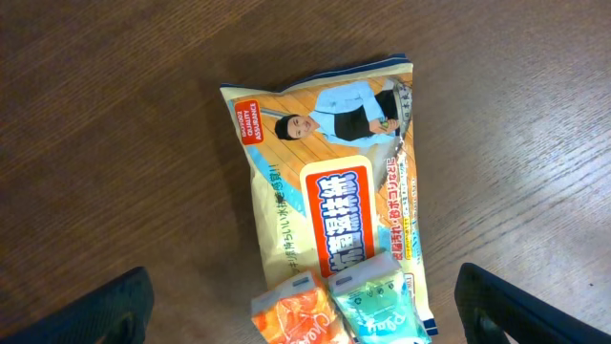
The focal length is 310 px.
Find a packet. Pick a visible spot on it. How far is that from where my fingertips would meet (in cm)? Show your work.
Where the fingertips would meet: at (303, 282), depth ~ 9.5 cm
Packet: at (329, 156), depth ~ 20.9 cm
Forward = object depth - fingertip depth = 20.9 - 9.5 = 11.4 cm
Right of the fingertips ~ 1.7 cm
Down from the fingertips ~ -4.5 cm
Distance = sqrt(forward**2 + right**2 + down**2) = sqrt(11.4**2 + 1.7**2 + (-4.5)**2) = 12.4 cm
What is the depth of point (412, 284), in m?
0.24
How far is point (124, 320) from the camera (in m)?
0.08
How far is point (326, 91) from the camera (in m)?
0.20
